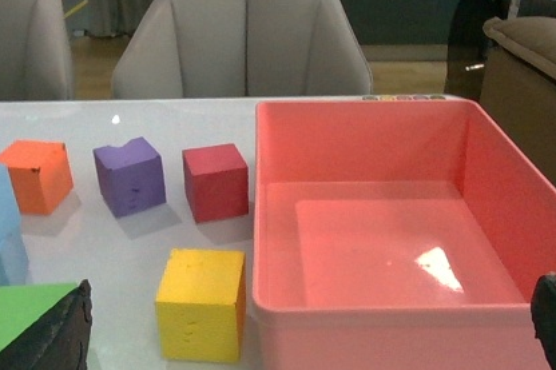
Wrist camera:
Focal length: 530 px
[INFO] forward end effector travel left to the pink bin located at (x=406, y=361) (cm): 16.0
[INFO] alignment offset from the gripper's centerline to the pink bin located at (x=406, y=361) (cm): right: 9.5, down: 20.6
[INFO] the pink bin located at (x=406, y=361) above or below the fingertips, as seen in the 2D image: below
